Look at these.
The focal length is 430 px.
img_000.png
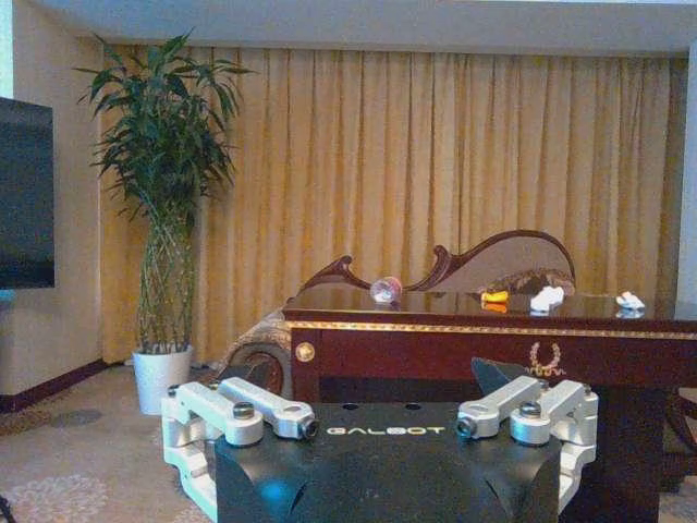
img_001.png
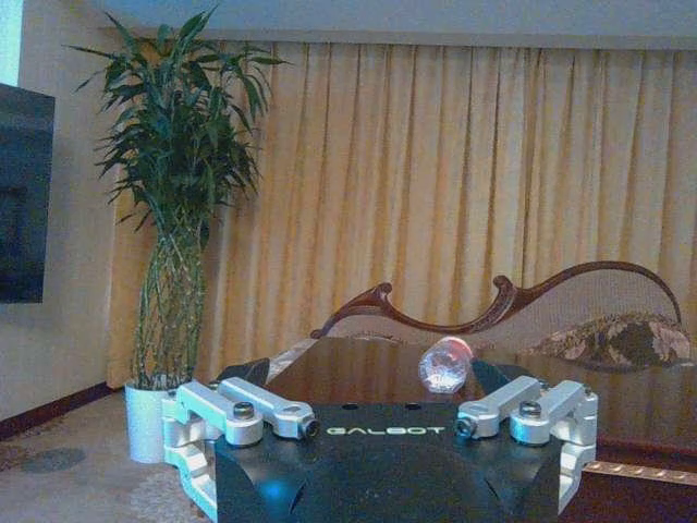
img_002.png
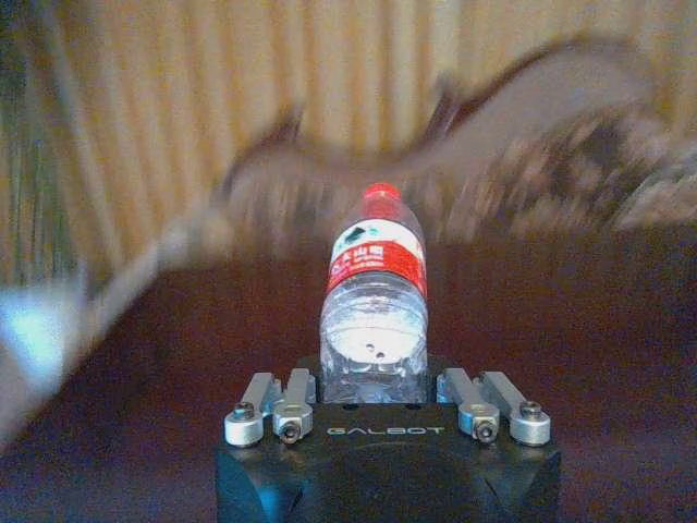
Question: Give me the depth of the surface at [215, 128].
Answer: Roughly 6.9 feet

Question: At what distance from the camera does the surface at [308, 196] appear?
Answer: Roughly 4.8 feet

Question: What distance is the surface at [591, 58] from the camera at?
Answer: Roughly 5.1 feet

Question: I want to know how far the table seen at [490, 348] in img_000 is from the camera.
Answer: Roughly 3.2 feet

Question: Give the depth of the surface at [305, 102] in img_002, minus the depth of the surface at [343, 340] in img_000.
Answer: 3.6 feet

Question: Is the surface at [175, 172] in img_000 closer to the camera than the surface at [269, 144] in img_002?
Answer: No

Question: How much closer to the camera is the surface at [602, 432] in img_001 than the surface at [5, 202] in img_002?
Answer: 3.5 feet

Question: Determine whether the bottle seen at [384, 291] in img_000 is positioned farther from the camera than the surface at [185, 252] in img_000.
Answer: No

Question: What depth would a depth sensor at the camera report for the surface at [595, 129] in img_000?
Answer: Roughly 10.2 feet

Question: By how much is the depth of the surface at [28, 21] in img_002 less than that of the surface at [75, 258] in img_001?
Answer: 2.1 feet

